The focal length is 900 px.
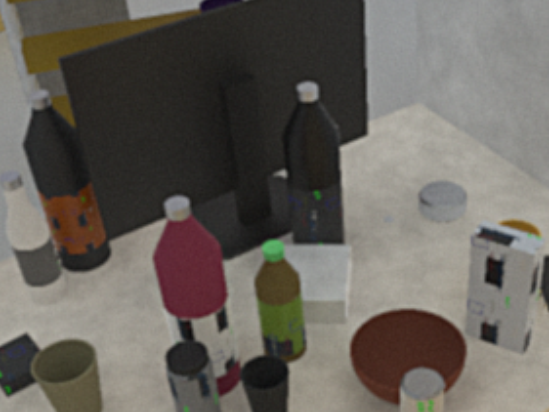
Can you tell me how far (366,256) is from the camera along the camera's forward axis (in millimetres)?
1493

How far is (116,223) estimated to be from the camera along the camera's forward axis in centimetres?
146.1

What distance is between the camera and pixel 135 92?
1.370m

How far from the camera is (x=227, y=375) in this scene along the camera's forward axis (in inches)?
49.44

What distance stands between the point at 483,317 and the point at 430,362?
10.2 cm

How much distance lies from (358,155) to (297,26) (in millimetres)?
361

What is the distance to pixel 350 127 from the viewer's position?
163.2 cm

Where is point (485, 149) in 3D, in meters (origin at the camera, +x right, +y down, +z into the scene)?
(0.409, -0.110, 1.726)

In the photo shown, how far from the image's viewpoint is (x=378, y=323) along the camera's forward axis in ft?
4.199

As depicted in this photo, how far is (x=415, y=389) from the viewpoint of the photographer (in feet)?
3.503

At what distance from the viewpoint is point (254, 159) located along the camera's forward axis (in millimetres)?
1514

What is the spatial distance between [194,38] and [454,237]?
0.540 meters

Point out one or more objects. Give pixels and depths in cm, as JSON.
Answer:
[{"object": "monitor", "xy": [217, 108], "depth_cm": 146.0}, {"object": "jar", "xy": [192, 385], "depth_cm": 116.2}, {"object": "cup", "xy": [65, 366], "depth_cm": 126.7}]

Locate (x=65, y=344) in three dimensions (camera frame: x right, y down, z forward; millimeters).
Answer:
(-289, 193, 1253)

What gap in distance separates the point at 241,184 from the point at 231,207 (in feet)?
0.360
